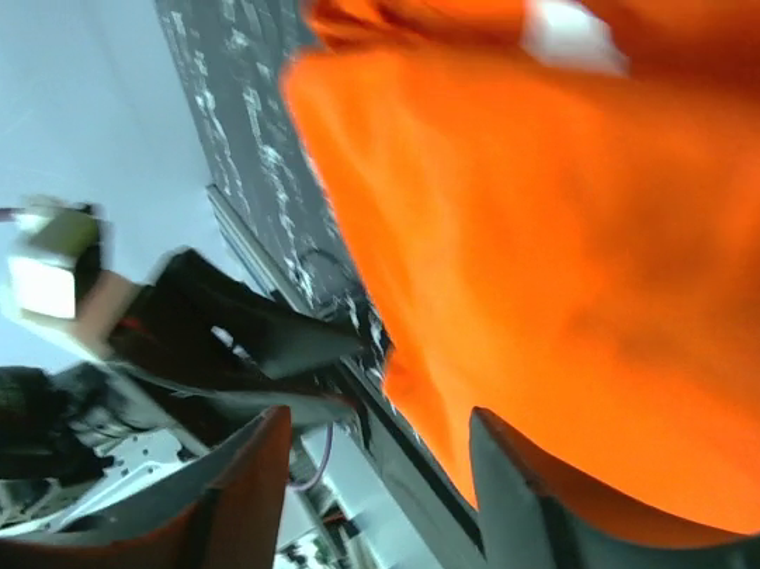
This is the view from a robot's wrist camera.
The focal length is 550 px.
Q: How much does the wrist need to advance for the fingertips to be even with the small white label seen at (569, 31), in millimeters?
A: 64 millimeters
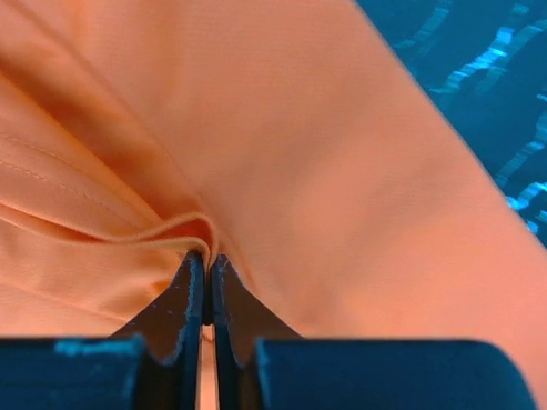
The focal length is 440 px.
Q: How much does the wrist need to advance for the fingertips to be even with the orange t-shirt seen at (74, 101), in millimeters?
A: 40 millimeters
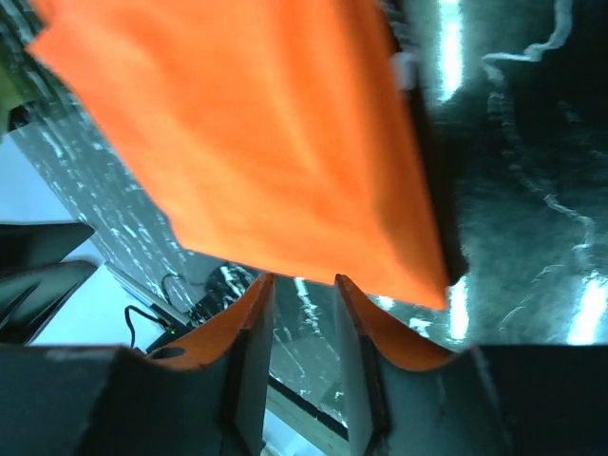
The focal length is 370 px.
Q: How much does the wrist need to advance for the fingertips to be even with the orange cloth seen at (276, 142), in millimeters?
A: 42 millimeters
